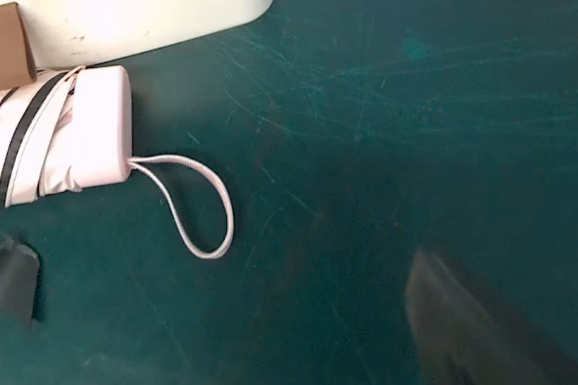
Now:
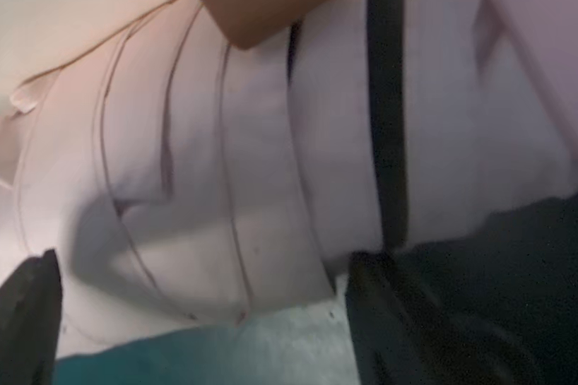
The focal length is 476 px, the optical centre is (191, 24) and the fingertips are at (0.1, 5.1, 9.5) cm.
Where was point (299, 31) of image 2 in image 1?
[11, 93]
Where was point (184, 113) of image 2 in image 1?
out of view
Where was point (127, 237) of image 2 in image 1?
out of view
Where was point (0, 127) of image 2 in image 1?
out of view
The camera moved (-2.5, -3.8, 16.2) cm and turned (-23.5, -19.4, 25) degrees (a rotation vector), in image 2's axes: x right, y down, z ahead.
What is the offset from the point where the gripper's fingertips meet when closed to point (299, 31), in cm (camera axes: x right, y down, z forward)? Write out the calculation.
Same point in image 1: (11, 93)
Lens distortion: small
Without the rotation = (11, 93) rotated by (23.5, 19.4, -25) degrees = (178, -67)
Shift in x = 178 - 299 = -121 px
Pixels from centre = 178 - 191 = -13 px
Depth = (focal length * move right - pixels from centre * move ahead) / shift = (476 * (-2.5) - (-13) * 16.2) / (-121) = (-1190 - (-210.6)) / (-121) = -979.4 / (-121) = 8.1 cm
Right of the camera = (x - centre x) * depth / focal length = (299 - 191) * 8.1 / 476 = 1.8 cm
Down from the camera = (y - centre y) * depth / focal length = (31 - 24) * 8.1 / 476 = 0.1 cm
Offset = (right, down, depth) - fingertips = (1.8, 0.1, 8.1) - (0.1, 5.1, 9.5) = (1.7, -5.0, -1.4) cm
Between the fingers? no
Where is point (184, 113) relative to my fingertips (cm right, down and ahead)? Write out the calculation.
Same point in image 1: out of view, so can't triangulate
Depth: about 9.8 cm
Right of the camera = (x - centre x) * depth / focal length = (184 - 191) * 9.8 / 476 = -0.1 cm
Down from the camera = (y - centre y) * depth / focal length = (113 - 24) * 9.8 / 476 = 1.8 cm
Offset = (right, down, depth) - fingertips = (-0.1, 1.8, 9.8) - (0.1, 5.1, 9.5) = (-0.2, -3.3, 0.3) cm
Between the fingers? no
